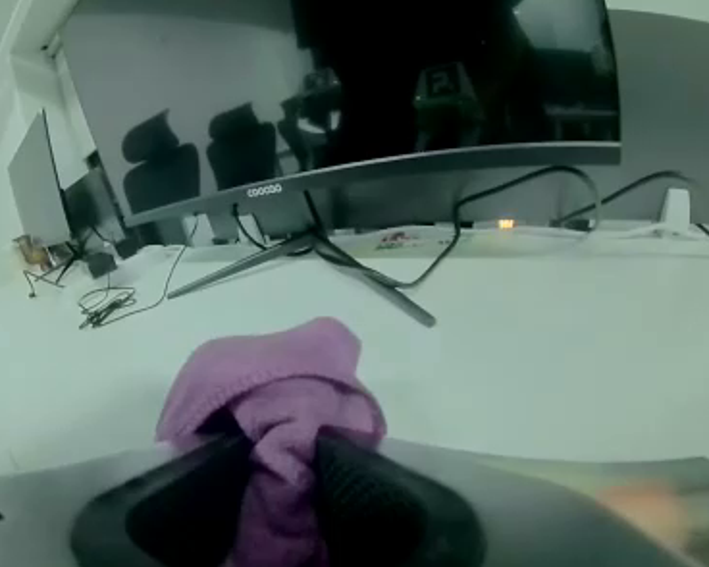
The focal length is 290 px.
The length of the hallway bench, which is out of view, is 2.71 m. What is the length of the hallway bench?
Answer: 2.71 m
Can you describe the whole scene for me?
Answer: Two dark gripper fingers pinch a bunched purple cloth in front of a white desk. A wide monitor on a splayed stand is on the desk, with loose black cables around it and more screens off to the left. Chairs are reflected in the monitor's dark screen.
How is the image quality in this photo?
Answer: The picture is rather soft and low in detail, with a greenish tint and a blurred patch at the lower right.
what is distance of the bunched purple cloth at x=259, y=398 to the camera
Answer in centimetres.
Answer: Approx. 9.1 cm
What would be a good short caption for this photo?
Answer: Gripper holding cloth at a desk
